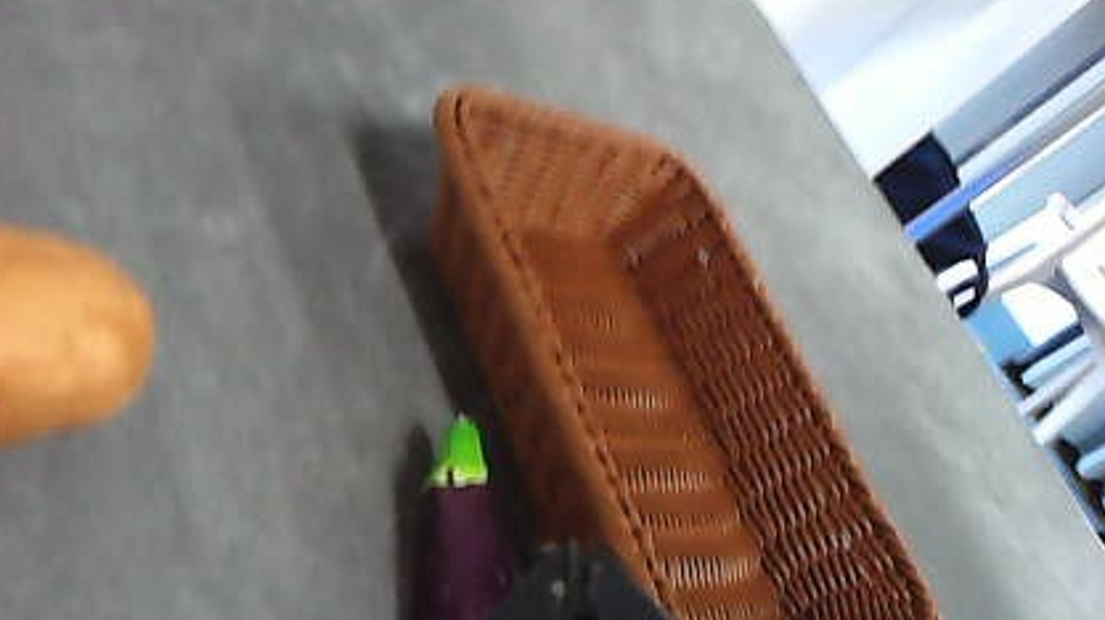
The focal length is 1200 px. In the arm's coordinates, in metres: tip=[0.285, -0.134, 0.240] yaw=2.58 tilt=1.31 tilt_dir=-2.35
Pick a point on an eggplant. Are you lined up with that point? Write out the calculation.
Eggplant: at (465, 552)
Going straight down, the gripper lands: below the image
Offset right in the image ≈ 0.103 m
Offset up in the image ≈ 0.187 m
Image right, in the arm's axes = (cos(yaw), sin(yaw)) = (cos(2.58), sin(2.58)) = (-0.846, 0.533)
Image up, in the arm's axes = (-sin(yaw), cos(yaw)) = (-0.533, -0.846)
Move = offset right × image right + offset up × image up = 0.103 × (-0.846, 0.533) + 0.187 × (-0.533, -0.846) = (-0.187, -0.103) m
Goal = tip + move = (0.285, -0.134) + (-0.187, -0.103) = (0.098, -0.237) m
Length of the move = √((-0.187)² + (-0.103)²) = 0.213 m
Lined up (within 0.02 m)? 0.213 ≥ 0.02, so no
